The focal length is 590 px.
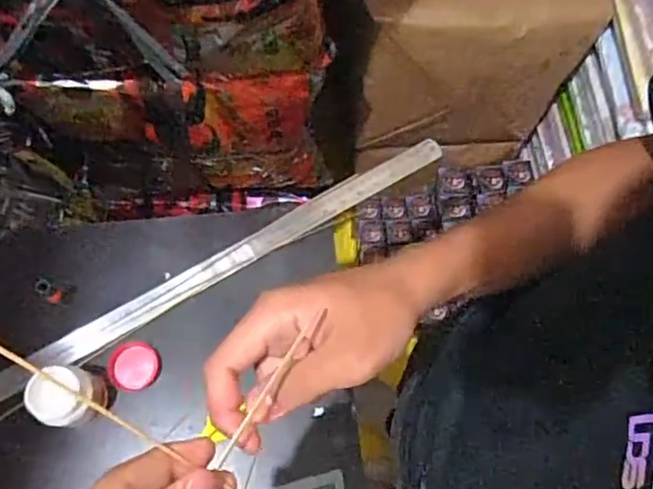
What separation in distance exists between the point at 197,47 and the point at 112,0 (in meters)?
0.108

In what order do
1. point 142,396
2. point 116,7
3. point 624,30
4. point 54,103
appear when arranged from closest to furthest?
point 116,7 → point 142,396 → point 54,103 → point 624,30

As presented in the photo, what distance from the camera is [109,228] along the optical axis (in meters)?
0.704

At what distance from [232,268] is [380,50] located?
0.452m

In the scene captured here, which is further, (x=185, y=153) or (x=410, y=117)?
(x=410, y=117)

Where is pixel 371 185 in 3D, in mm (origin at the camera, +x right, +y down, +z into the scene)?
(56, -73, 734)

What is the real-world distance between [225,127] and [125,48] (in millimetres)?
203

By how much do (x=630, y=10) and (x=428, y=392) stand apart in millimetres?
749

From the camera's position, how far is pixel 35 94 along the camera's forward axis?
0.762 m

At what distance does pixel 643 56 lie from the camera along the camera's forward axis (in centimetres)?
86.0

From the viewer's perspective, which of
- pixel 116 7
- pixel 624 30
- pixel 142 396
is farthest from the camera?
pixel 624 30

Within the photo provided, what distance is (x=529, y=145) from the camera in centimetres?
128.7

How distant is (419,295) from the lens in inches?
13.25

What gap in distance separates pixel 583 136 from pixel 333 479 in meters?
0.760

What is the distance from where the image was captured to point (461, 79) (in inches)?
39.07

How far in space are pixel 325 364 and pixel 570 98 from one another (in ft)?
3.057

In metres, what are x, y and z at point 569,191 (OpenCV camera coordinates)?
(0.165, -0.036, 0.397)

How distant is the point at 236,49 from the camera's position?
2.207ft

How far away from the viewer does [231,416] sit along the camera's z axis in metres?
0.298

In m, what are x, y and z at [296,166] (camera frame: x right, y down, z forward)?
(-0.051, -0.134, 1.013)

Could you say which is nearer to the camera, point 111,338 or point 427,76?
point 111,338

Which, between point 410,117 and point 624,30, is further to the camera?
point 410,117

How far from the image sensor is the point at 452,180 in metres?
1.269
